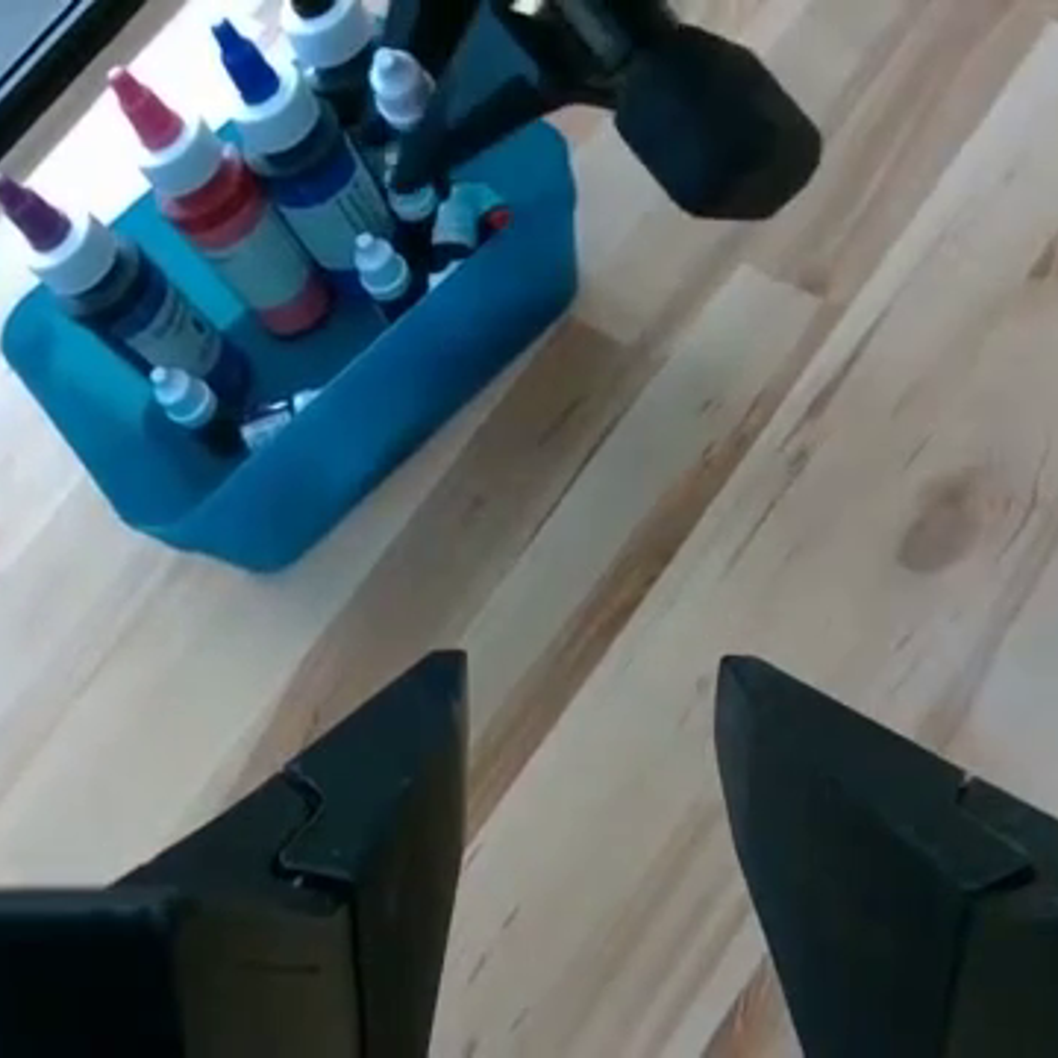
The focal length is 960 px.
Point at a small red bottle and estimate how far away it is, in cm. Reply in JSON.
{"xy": [216, 210], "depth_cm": 31.9}
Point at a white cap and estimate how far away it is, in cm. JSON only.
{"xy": [401, 77], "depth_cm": 28.3}
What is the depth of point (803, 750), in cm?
8.2
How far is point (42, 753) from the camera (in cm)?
34.5
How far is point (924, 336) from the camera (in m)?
0.32
